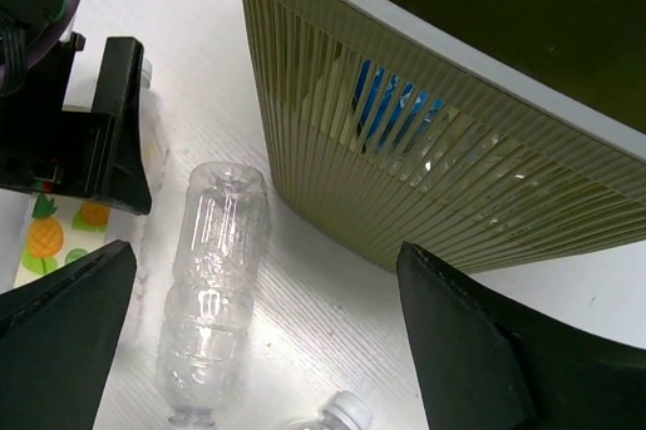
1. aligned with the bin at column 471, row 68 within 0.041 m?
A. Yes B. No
B.
